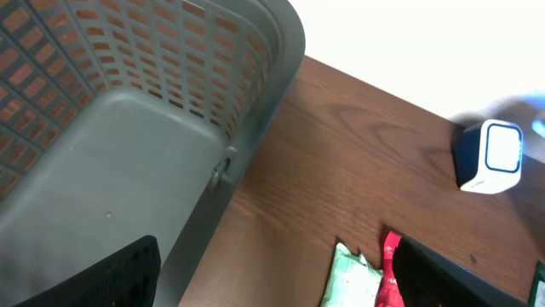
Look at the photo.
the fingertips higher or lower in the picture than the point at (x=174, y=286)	higher
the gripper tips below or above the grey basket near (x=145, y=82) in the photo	below
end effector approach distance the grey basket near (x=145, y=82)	14.3 inches
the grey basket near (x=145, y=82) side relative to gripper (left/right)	left
